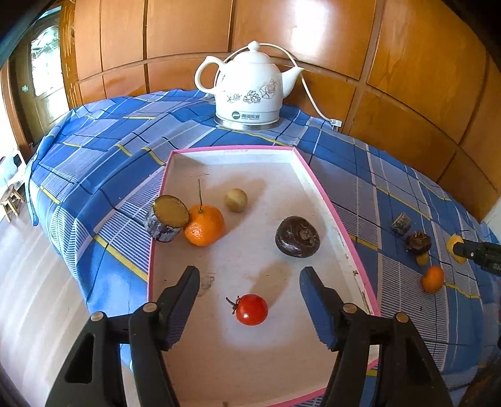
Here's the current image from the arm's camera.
Moving the small red cherry tomato at x=251, y=309 over to the cut sugarcane stub requires a horizontal shift in the frame to the left.
Compared with the shallow white pink-rimmed tray at x=261, y=195, the cut sugarcane stub sits to the left in the photo.
the depth move for the shallow white pink-rimmed tray at x=261, y=195 to reach the cut sugarcane stub, relative to the camera, is closer
For the stemmed orange mandarin versus the small red cherry tomato at x=251, y=309 in the camera frame, the vertical direction is up.
Considering only the image's vertical axis, the way the small red cherry tomato at x=251, y=309 lies from the shallow white pink-rimmed tray at x=261, y=195 is down.
